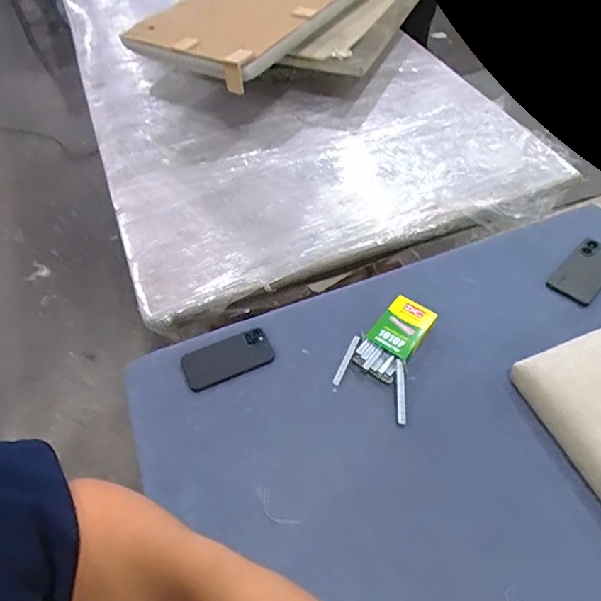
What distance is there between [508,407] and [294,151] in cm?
74.5

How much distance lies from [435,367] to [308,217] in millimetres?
442

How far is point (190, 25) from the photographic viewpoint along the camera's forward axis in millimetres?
1183

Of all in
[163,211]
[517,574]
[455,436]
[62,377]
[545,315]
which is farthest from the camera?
[62,377]

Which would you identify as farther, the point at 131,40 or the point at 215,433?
the point at 131,40

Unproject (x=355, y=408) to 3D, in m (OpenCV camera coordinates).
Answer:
(0.084, 0.166, 0.752)

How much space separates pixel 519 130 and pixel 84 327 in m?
1.598

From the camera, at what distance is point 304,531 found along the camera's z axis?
2.171 ft

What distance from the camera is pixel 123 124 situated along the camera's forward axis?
4.180 feet

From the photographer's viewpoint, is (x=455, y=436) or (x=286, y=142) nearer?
(x=455, y=436)

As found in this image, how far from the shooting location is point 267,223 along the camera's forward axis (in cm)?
104.7

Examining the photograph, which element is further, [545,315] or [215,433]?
[545,315]

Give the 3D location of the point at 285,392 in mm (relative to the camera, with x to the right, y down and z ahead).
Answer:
(-25, 148, 779)

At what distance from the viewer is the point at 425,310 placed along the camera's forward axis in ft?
2.730

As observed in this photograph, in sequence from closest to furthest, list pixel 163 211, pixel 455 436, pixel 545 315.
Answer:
pixel 455 436 < pixel 545 315 < pixel 163 211

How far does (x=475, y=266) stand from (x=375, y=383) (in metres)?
0.332

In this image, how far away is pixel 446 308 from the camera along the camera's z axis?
2.824ft

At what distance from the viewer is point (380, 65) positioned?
4.643 feet

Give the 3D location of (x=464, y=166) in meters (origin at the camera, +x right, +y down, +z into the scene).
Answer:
(0.378, -0.308, 1.129)

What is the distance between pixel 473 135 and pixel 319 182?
40.5 centimetres

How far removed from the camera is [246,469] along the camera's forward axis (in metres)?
0.713

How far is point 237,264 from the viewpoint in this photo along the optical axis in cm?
98.7

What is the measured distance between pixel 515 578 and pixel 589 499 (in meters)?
0.143
